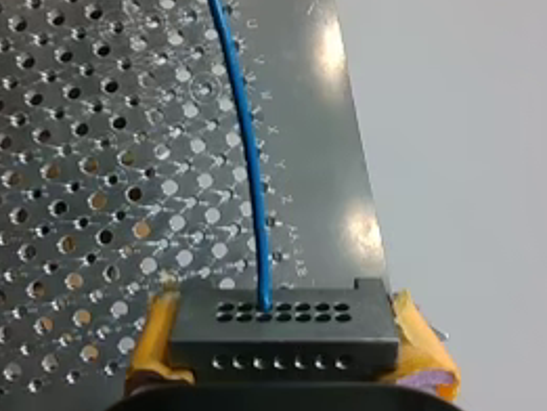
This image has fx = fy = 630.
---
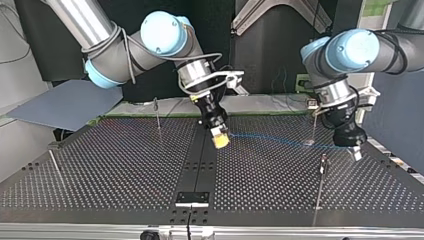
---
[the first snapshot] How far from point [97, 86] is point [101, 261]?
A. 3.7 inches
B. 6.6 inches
A

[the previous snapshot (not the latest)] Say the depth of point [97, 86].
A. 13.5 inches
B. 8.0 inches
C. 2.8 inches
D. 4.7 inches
A

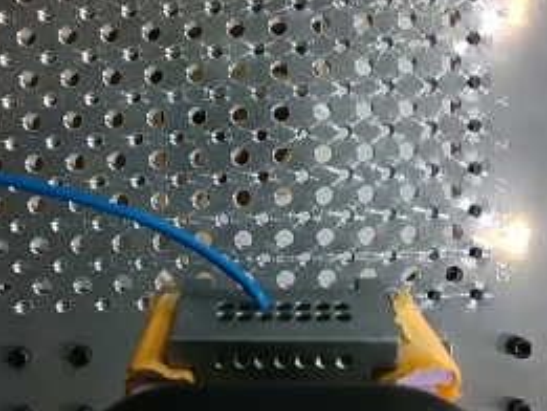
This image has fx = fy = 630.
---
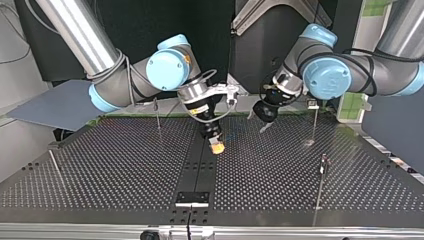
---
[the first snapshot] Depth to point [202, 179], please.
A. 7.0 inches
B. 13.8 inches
B

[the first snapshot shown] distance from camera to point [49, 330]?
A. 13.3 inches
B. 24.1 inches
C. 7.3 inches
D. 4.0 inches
A

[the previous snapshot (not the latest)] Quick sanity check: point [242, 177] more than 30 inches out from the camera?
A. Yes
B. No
B

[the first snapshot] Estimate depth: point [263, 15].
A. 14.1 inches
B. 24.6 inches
A

